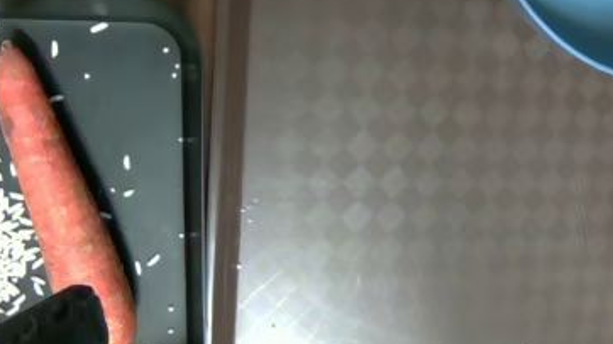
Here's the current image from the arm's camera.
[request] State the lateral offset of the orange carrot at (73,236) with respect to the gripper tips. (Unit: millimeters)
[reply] 113 millimeters left
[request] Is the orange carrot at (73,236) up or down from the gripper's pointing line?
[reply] down
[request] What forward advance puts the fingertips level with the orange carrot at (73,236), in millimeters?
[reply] 102 millimeters
